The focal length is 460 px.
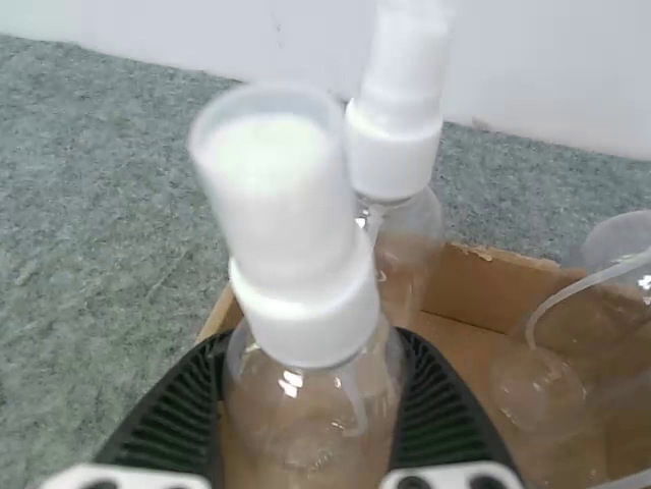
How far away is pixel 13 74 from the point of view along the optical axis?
1.075 ft

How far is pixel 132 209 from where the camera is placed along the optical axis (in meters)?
0.255

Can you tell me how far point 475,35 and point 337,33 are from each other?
83mm

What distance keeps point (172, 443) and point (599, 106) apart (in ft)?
0.966

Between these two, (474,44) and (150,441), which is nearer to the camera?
(150,441)

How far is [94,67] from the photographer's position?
1.084 ft

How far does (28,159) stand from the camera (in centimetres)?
27.8

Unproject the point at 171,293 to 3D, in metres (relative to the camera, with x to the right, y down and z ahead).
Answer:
(-0.080, 0.023, 0.224)

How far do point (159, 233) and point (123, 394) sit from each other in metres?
0.086

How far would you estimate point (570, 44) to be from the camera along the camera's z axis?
9.92 inches

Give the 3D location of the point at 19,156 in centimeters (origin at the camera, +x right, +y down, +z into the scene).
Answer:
(-19.2, -5.4, 28.0)

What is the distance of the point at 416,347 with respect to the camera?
0.113m

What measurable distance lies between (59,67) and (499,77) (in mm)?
304

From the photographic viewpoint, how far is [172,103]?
31.2 cm

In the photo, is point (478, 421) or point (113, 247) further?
point (113, 247)

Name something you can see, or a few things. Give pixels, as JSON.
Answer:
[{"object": "capped bottle", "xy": [306, 307]}]

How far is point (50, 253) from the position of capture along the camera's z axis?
23.6cm

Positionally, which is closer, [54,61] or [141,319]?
[141,319]
